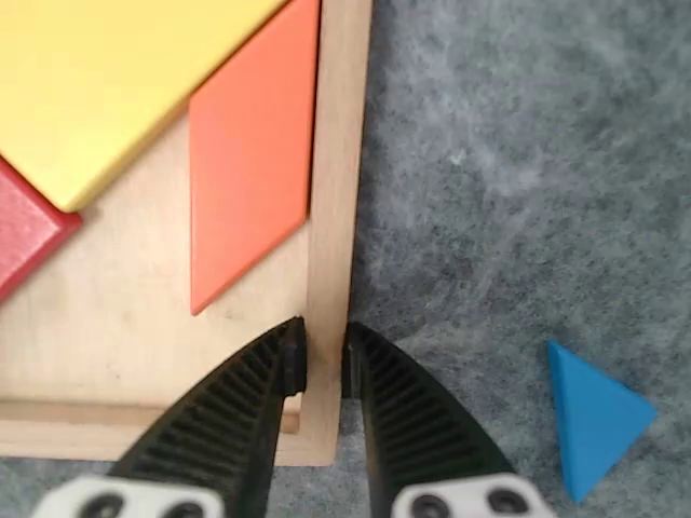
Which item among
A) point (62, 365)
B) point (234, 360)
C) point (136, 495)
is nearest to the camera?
point (136, 495)

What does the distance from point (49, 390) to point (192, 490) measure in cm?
7.7

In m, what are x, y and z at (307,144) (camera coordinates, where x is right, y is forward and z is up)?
(-0.011, 0.109, 0.026)

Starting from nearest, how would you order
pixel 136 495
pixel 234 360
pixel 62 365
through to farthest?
pixel 136 495 → pixel 234 360 → pixel 62 365

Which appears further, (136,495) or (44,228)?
(44,228)

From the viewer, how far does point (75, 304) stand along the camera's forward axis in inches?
4.74

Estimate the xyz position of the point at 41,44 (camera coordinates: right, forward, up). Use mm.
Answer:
(-65, 101, 45)

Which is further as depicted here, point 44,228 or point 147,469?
point 44,228

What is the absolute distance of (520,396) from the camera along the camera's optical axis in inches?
5.26

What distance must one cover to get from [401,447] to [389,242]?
52mm

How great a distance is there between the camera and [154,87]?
4.08 inches

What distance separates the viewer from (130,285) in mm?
120

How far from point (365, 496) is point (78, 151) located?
0.115 meters

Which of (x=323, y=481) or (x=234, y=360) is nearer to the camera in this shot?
(x=234, y=360)

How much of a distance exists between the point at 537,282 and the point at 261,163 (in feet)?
0.245

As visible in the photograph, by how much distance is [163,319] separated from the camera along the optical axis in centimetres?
12.2

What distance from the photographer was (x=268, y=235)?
0.114 meters

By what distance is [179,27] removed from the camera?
101 millimetres

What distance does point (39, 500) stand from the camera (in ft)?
0.439

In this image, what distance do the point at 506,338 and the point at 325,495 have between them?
2.66 inches

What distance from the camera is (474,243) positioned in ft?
0.397

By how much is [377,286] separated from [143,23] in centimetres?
7.7

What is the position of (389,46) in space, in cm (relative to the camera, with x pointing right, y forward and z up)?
(0.7, 10.9, 4.7)
